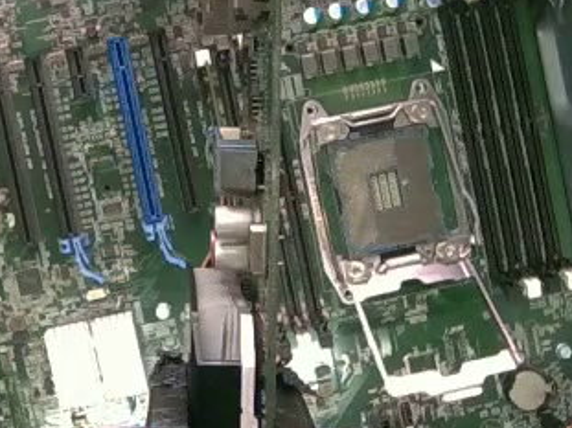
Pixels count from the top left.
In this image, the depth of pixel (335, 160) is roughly 364mm.
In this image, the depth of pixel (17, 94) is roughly 339mm.
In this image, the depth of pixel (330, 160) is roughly 364mm.
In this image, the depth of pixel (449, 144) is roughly 372mm.
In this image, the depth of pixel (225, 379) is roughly 129mm.
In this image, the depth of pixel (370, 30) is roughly 364mm.
